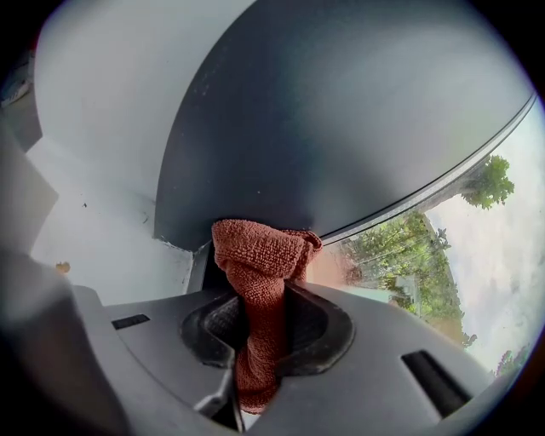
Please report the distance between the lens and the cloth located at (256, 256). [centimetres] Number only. 8.0
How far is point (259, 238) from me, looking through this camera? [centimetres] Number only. 8.5
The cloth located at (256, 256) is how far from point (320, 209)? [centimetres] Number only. 5.5
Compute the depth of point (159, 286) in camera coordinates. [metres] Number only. 0.090
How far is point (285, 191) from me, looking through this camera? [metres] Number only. 0.077
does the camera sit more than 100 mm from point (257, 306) no
